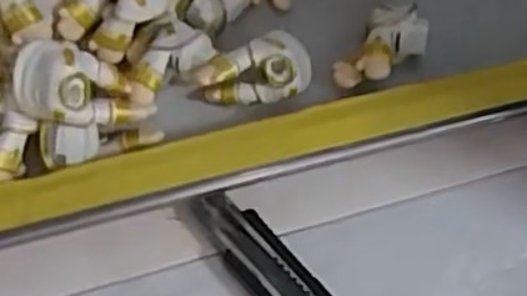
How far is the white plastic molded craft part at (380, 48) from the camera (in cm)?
22.8
